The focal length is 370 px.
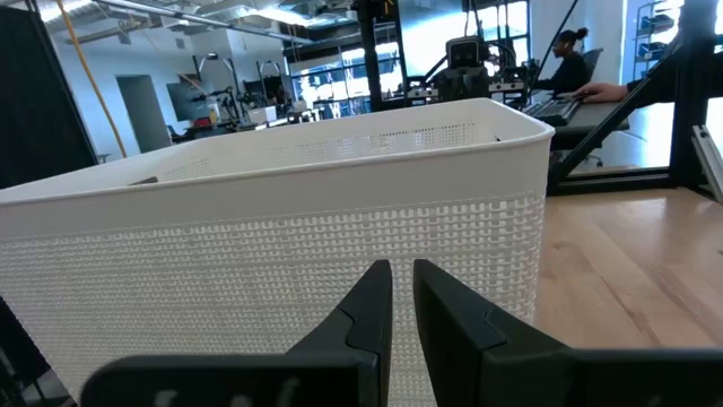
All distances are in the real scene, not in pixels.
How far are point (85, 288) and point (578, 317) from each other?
17.83 inches

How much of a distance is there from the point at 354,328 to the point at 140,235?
21.7 cm

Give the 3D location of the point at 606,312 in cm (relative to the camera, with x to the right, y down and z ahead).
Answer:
(25.9, 11.2, 38.9)

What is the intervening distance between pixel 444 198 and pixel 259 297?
134 mm

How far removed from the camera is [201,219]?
0.720 ft

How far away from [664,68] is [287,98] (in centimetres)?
438.3

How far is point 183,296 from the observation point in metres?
0.245

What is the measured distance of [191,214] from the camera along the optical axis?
0.719ft

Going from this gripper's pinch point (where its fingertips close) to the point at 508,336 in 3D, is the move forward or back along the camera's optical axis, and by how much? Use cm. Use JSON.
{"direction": "back", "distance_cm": 4.7}

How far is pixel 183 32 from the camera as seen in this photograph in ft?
13.814

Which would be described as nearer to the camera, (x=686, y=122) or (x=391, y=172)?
(x=391, y=172)

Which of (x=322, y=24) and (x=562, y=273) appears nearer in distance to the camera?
(x=562, y=273)

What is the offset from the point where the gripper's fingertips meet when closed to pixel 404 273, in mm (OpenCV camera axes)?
(13, 19, 104)

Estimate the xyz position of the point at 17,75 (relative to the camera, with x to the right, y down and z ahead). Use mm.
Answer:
(-1738, -666, 1818)

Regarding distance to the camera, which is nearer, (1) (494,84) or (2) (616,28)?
(1) (494,84)

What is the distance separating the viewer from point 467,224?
0.197 meters

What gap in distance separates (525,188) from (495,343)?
14.3cm

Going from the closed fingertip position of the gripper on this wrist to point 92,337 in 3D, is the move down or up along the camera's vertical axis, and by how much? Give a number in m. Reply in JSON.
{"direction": "down", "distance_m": 0.079}

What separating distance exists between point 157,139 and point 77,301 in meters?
4.222

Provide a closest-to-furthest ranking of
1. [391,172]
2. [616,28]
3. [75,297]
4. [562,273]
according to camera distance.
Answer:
[391,172] → [75,297] → [562,273] → [616,28]

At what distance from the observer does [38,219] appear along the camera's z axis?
238 mm

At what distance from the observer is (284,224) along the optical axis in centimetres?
21.3

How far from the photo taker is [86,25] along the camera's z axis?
3.922 metres

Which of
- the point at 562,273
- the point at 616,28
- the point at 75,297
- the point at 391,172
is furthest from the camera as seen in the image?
the point at 616,28

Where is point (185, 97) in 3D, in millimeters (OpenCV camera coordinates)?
(-1794, -1107, 3652)

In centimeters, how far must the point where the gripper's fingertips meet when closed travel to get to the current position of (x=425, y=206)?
9.2

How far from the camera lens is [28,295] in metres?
0.269
